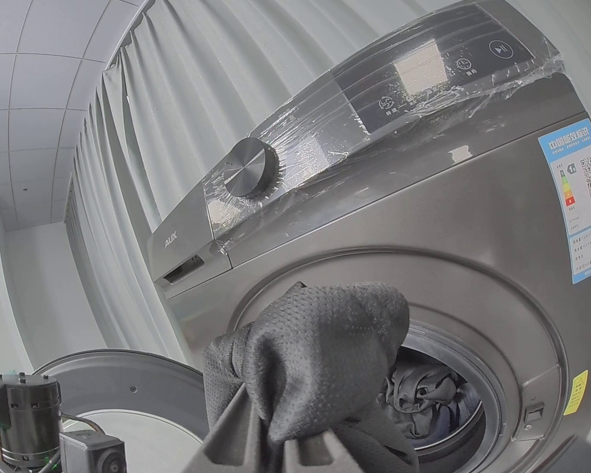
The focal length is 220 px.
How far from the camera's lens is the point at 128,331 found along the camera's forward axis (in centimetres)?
179.7

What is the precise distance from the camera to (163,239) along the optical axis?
0.326 meters

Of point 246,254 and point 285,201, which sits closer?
point 285,201

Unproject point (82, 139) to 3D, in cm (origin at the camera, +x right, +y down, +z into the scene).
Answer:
(-228.4, -118.1, 168.1)

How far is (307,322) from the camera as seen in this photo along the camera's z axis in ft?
0.182

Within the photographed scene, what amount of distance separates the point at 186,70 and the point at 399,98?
1.341 metres

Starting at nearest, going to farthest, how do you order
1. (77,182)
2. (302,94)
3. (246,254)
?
(302,94) → (246,254) → (77,182)

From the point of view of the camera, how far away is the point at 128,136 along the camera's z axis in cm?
120.8

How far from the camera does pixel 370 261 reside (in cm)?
18.7

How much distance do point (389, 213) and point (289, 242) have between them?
0.308ft

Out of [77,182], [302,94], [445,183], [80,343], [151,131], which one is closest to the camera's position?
[445,183]

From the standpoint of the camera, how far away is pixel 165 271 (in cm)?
31.8

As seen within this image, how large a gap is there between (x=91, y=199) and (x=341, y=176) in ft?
8.384

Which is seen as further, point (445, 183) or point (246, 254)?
point (246, 254)

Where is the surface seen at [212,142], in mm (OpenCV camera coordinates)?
(-383, -456, 970)

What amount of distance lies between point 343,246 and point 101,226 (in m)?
2.331

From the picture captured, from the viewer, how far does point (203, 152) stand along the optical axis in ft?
3.215

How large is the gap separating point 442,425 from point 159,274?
1.930ft

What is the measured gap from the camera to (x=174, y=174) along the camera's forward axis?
108.4 cm

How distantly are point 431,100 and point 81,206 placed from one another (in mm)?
3192

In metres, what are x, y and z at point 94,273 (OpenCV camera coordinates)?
(-2.463, 0.393, 2.022)

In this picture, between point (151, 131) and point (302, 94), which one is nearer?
point (302, 94)

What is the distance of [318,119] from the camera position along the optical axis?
0.182 meters
